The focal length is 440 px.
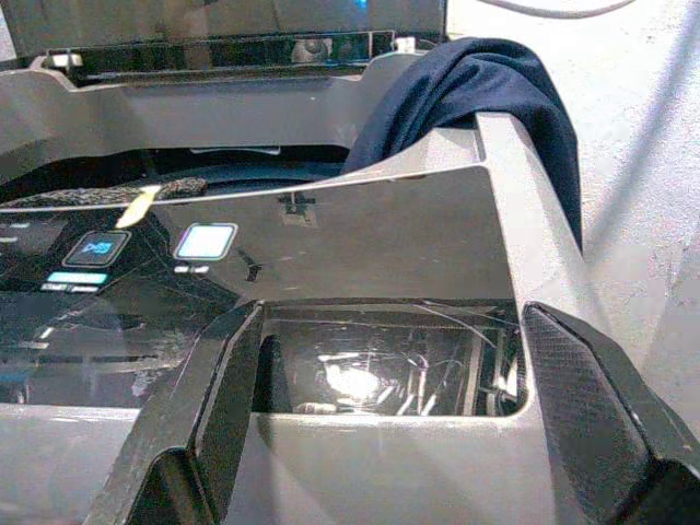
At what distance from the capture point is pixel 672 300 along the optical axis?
0.498 m

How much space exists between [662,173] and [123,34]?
1.967ft

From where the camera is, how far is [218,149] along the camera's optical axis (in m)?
0.444

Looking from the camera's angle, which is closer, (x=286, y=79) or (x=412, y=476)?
(x=412, y=476)

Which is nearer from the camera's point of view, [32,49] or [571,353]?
[571,353]

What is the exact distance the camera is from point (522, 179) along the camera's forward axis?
15.7cm

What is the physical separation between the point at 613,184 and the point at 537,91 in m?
0.379

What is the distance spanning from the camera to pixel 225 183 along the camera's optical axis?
0.451m

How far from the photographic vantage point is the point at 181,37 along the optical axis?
1.376 ft

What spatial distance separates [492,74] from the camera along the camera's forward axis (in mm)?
213

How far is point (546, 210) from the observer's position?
0.143m

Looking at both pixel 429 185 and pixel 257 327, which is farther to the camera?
pixel 429 185

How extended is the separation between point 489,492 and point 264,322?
0.070m

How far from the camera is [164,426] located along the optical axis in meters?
0.068

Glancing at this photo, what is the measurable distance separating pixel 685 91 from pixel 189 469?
1.963ft

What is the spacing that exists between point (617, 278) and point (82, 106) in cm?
64.6

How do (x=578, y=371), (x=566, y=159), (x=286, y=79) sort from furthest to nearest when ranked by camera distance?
(x=286, y=79)
(x=566, y=159)
(x=578, y=371)

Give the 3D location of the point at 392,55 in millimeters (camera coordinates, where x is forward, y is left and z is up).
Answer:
(356, -35, 163)

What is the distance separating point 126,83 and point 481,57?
365 mm

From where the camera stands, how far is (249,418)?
0.100 m

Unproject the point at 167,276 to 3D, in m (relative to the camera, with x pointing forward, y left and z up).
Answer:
(0.147, 0.060, -0.007)

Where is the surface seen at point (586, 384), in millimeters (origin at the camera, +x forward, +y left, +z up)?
(80, -44, -24)

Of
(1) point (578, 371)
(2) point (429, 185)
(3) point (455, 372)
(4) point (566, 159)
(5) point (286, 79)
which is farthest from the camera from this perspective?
(5) point (286, 79)
